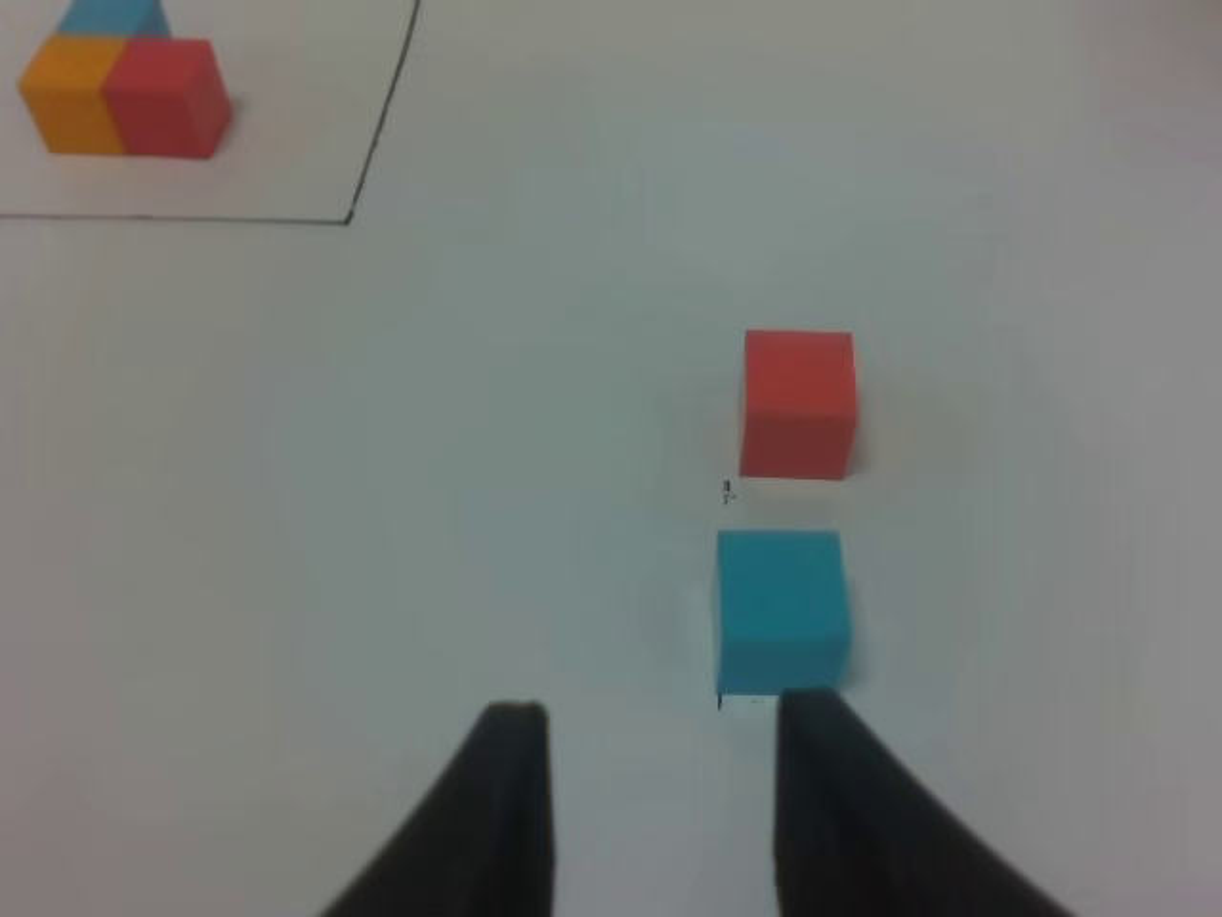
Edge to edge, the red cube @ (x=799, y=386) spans 1.6 inches.
